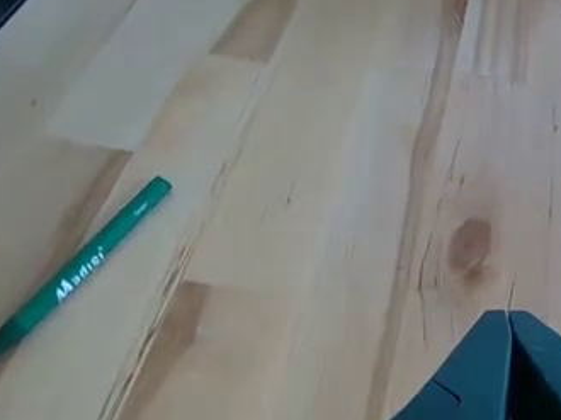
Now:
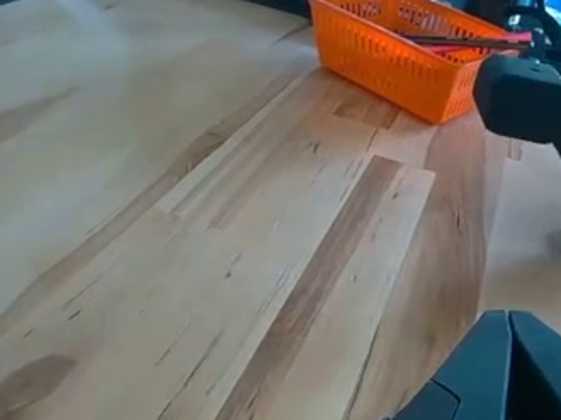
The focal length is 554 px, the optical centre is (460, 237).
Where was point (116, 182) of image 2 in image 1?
[409, 46]
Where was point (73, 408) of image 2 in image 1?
[512, 261]
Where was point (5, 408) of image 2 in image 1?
[466, 267]
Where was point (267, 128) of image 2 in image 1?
out of view
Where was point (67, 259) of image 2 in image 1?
[422, 131]
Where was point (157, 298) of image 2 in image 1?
[513, 158]
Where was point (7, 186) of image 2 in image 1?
[327, 64]
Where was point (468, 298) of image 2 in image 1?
out of view
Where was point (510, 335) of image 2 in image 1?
on the gripper
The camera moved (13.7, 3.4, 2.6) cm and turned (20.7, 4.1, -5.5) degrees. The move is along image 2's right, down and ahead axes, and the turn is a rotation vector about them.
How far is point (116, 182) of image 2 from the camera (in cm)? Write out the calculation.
Same point in image 1: (409, 46)
Lens distortion: small
Corrected for the turn = (409, 46) rotated by (-20.7, -4.1, 5.5) degrees = (381, 247)
Shift in x = 381 - 116 = 265 px
Pixels from centre = 381 - 460 = -79 px
Depth = (focal length × move right - pixels from centre × move ahead) / shift = (554 × 13.7 - (-79) × 2.6) / 265 = (7589.8 - (-205.4)) / 265 = 7795.2 / 265 = 29.4 cm
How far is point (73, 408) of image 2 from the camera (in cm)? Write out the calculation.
Same point in image 1: (512, 261)
Lens distortion: too large to triangulate
Depth ≈ 19.2 cm
